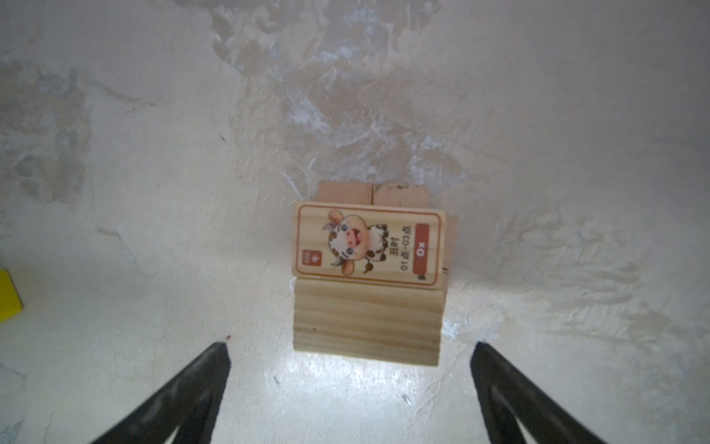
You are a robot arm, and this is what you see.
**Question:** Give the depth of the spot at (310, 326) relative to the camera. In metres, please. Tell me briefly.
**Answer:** Estimated at 0.103m.

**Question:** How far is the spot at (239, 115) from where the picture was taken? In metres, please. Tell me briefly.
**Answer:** 0.146m, roughly.

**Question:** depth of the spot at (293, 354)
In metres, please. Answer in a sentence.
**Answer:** The depth is 0.151m.

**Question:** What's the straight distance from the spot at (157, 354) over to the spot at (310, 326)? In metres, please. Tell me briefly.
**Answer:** Roughly 0.127m in a straight line.

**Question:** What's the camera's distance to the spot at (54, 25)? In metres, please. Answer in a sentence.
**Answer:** The spot at (54, 25) sits about 0.155m away.

